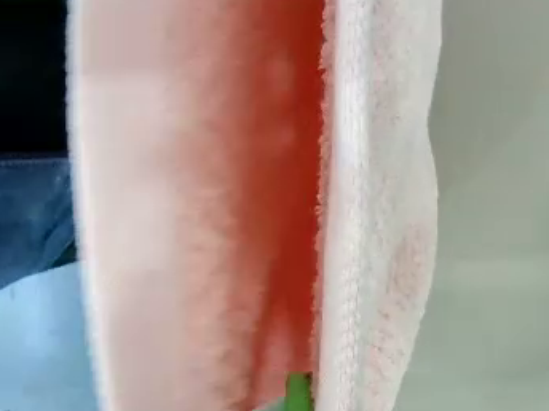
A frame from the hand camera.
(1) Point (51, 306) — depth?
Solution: ~1981 mm.
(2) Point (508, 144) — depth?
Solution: ~448 mm.
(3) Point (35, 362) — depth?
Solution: ~2090 mm.
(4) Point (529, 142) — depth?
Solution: ~440 mm.
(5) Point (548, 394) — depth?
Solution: ~461 mm.
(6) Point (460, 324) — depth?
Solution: ~487 mm.
